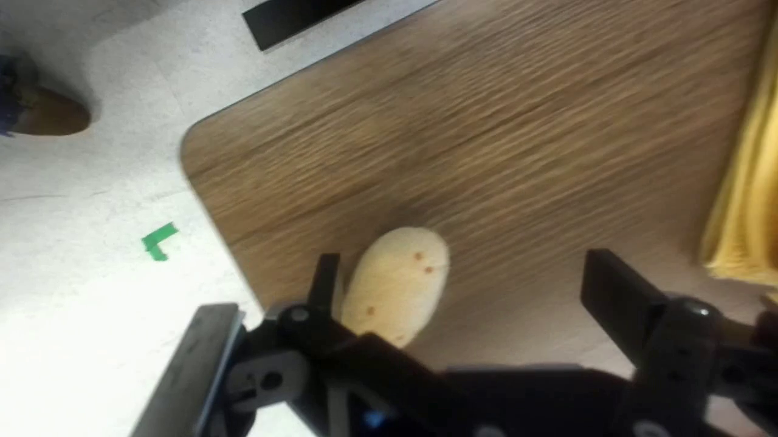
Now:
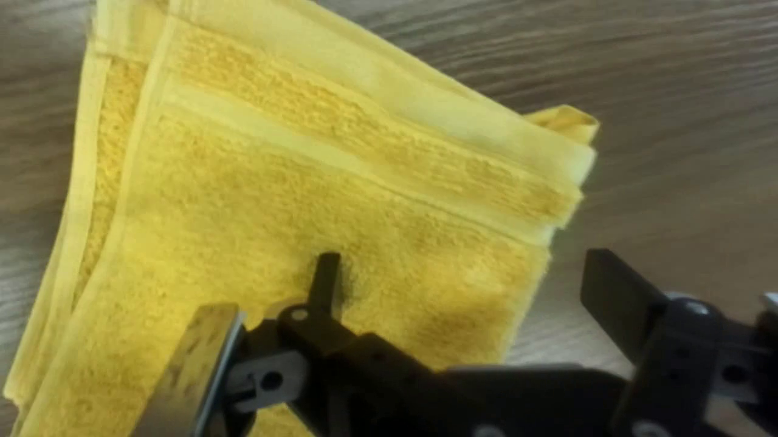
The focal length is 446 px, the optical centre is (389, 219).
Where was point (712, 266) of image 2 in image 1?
out of view
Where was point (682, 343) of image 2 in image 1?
on the gripper
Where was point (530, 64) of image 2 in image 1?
out of view
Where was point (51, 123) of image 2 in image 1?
[718, 82]
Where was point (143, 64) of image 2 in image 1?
out of view
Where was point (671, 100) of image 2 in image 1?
out of view
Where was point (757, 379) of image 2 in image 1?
on the gripper
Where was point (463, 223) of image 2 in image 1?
out of view
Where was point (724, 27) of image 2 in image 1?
out of view
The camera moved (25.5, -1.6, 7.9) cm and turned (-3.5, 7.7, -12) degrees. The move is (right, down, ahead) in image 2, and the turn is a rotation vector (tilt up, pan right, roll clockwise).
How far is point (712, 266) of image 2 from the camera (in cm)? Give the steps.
Match in image 1: out of view, so can't triangulate
Depth by eye ≈ 22.0 cm
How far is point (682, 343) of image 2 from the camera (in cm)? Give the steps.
Match in image 1: it moves with the camera, so can't triangulate
Depth by eye ≈ 9.5 cm
